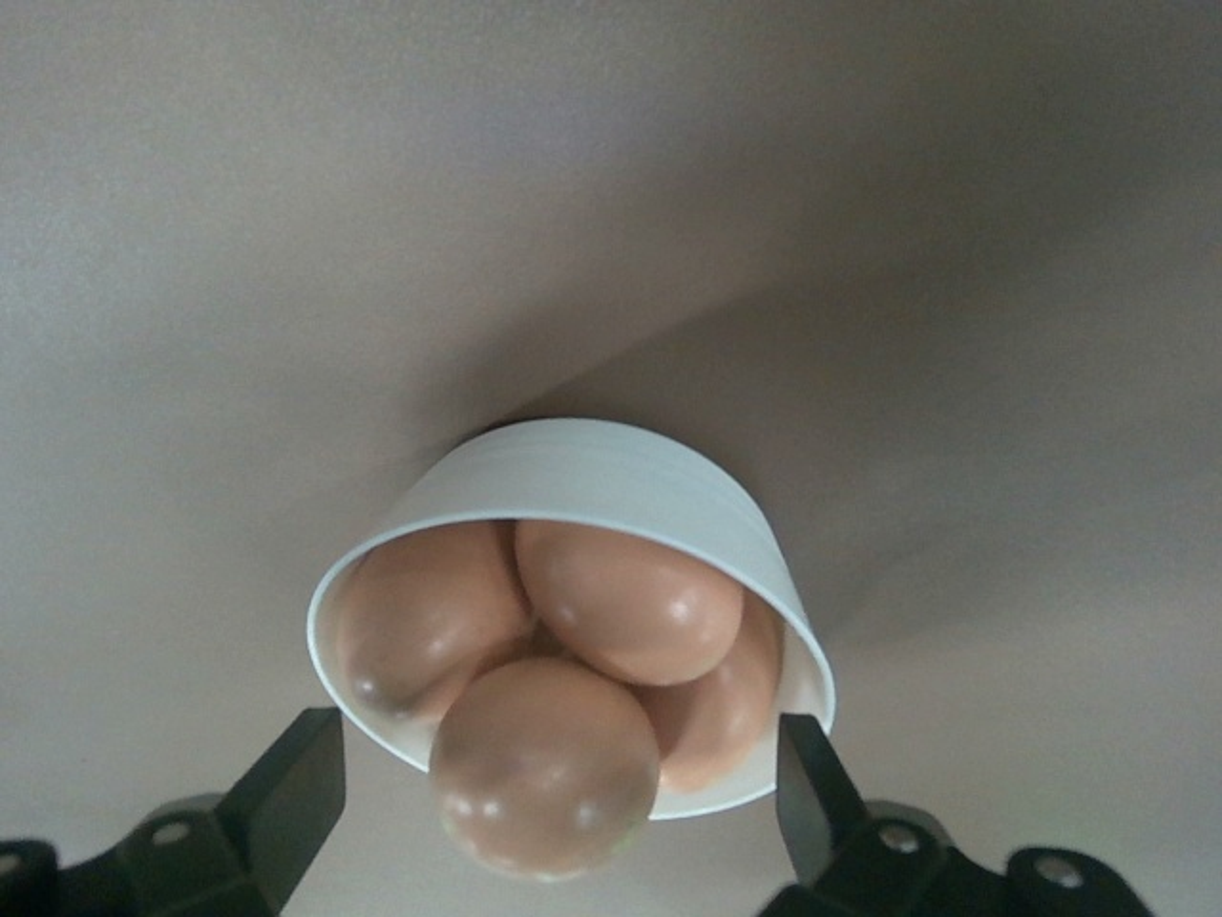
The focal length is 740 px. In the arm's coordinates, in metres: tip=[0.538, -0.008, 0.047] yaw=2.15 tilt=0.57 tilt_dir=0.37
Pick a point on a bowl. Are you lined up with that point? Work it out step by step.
Bowl: at (596, 472)
Spot straight below the gripper: (567, 730)
Offset right in the image ~ 0.006 m
Offset up in the image ~ 0.058 m
Image right, in the arm's axes = (cos(yaw), sin(yaw)) = (cos(2.15), sin(2.15)) = (-0.547, 0.837)
Image up, in the arm's axes = (-sin(yaw), cos(yaw)) = (-0.837, -0.547)
Move = offset right * image right + offset up * image up = 0.006 * (-0.547, 0.837) + 0.058 * (-0.837, -0.547) = (-0.052, -0.027) m
Goal = tip + move = (0.538, -0.008) + (-0.052, -0.027) = (0.486, -0.035) m
Distance to move = sqrt((-0.052)**2 + (-0.027)**2) = 0.059 m
Lined up (within 0.02 m)? 0.059 >= 0.02, so no
